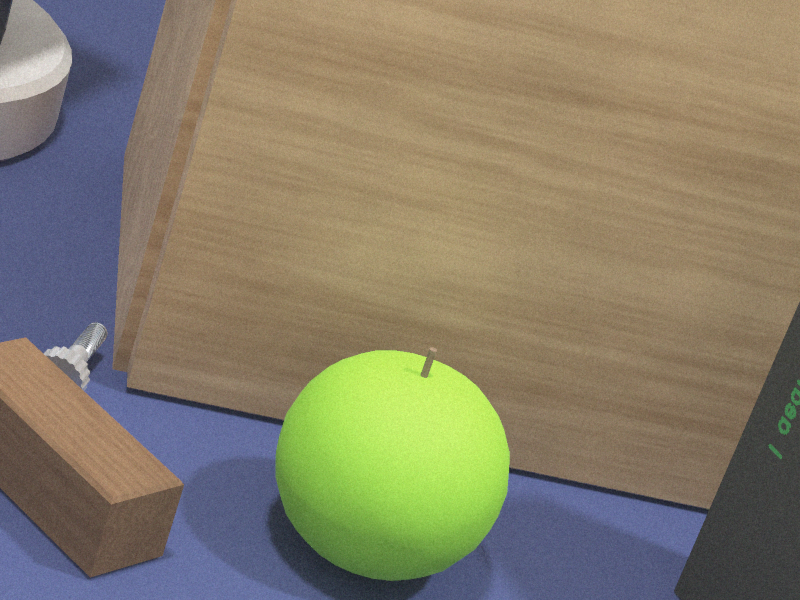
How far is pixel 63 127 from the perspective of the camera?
1.002 metres

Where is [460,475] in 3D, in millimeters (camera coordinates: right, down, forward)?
(19, 55, 752)

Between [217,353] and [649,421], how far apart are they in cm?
15.8

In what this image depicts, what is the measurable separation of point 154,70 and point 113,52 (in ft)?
0.463

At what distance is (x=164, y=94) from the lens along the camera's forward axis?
883mm

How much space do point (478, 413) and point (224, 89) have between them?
0.443 ft

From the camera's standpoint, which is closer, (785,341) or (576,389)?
(785,341)

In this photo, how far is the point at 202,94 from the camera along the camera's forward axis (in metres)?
0.799

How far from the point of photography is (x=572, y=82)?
31.15 inches

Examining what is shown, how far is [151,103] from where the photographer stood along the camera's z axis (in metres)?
0.927

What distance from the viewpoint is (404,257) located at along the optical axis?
82.0cm

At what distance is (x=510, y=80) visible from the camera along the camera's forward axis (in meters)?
0.789

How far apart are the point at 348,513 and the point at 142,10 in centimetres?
44.5

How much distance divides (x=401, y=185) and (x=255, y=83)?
0.204 ft

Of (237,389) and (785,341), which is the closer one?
(785,341)

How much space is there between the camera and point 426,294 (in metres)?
0.828

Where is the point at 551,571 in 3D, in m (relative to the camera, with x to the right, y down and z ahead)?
(0.052, 0.093, 0.822)

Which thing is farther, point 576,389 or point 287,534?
point 576,389

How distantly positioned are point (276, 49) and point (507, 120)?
0.267 ft

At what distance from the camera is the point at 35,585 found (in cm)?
73.1

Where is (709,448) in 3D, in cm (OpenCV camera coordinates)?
(11.3, 5.4, 86.9)
